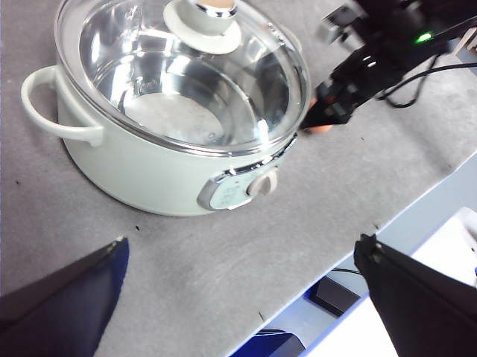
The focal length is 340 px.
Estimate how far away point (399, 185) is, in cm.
54.0
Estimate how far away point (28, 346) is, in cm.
7.8
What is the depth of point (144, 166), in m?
0.279
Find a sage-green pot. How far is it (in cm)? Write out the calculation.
Position in the image: (134, 171)
Opposite edges: (24, 108), (308, 108)
Apparent size = 308 - 24 = 284 px
Real size ≈ 24.7 cm
Distance = focal length * real size / apparent size = 340 * 24.7 / 284 = 29.6 cm
